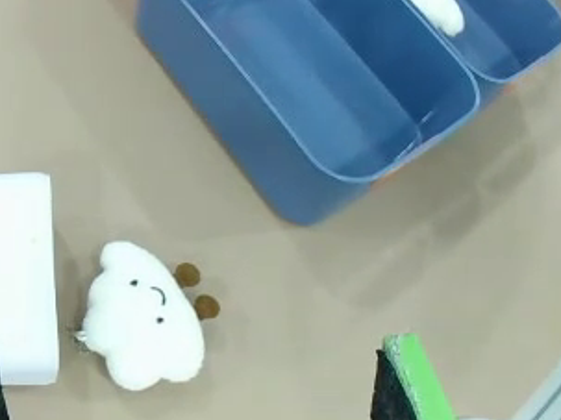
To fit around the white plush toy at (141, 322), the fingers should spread 9.4 centimetres.
